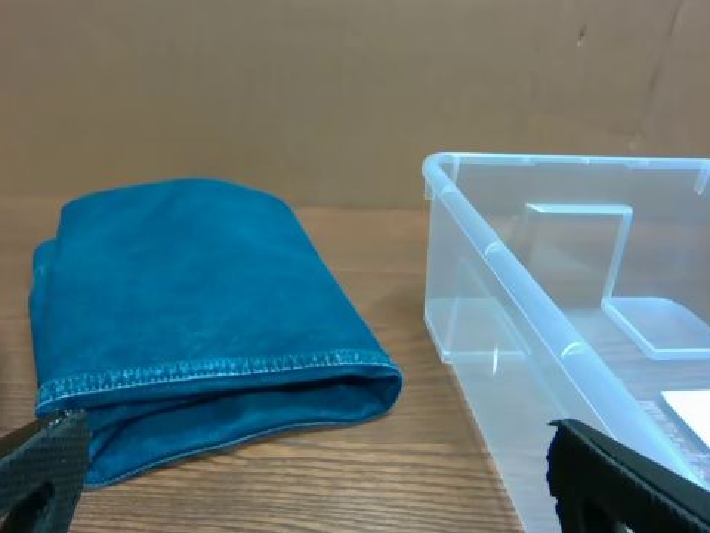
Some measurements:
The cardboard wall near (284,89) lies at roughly 0.550 m from the camera.
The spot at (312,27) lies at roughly 0.522 m from the camera.
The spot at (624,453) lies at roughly 0.080 m from the camera.
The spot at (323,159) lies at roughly 0.593 m from the camera.
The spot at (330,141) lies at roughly 0.584 m from the camera.
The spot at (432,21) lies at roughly 0.530 m from the camera.
